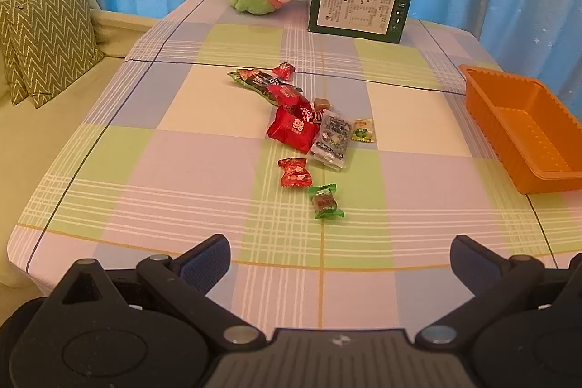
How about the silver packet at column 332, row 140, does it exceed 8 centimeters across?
no
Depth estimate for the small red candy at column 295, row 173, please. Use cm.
Close to 36.8 centimeters.
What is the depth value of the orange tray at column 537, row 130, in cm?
Depth: 57.8 centimeters.
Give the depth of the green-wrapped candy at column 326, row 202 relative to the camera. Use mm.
I'd estimate 349 millimeters.
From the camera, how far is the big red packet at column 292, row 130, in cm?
The camera is 40.4 centimeters from the big red packet at column 292, row 130.
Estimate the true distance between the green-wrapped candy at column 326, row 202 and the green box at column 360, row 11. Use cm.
Estimated: 47.3 centimeters.
